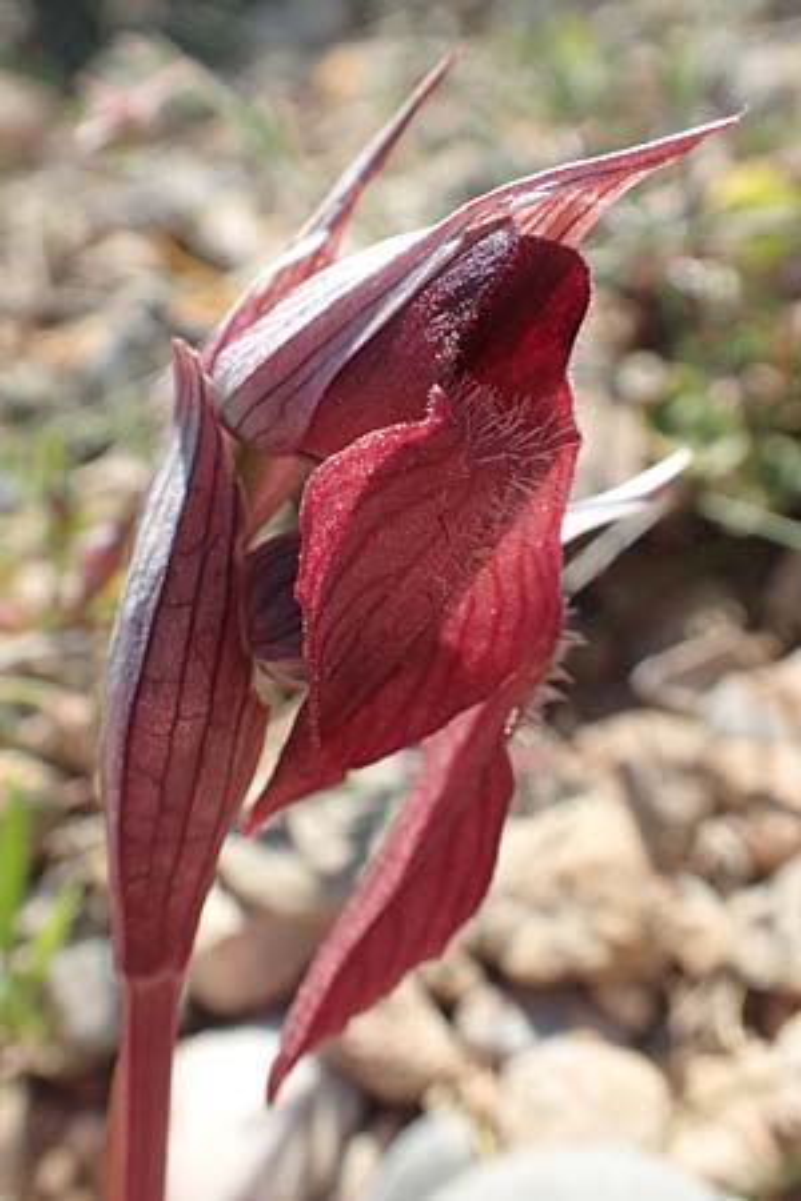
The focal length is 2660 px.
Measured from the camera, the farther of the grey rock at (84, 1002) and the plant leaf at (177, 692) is the grey rock.
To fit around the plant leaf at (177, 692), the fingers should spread one centimetre.
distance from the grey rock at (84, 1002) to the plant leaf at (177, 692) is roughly eleven centimetres
